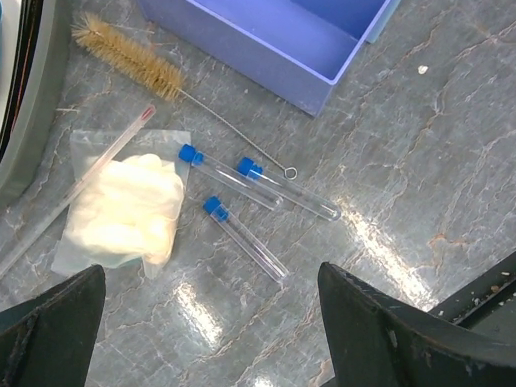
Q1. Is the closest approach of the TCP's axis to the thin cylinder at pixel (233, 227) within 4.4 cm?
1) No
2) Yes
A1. 1)

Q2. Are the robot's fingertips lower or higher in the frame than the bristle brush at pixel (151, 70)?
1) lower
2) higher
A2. 1)

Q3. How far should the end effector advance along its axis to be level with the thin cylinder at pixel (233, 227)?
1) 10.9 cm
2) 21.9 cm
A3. 1)

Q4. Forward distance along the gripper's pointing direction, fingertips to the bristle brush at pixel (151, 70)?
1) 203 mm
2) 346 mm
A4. 1)

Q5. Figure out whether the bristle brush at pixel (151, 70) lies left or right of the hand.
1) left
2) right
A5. 1)

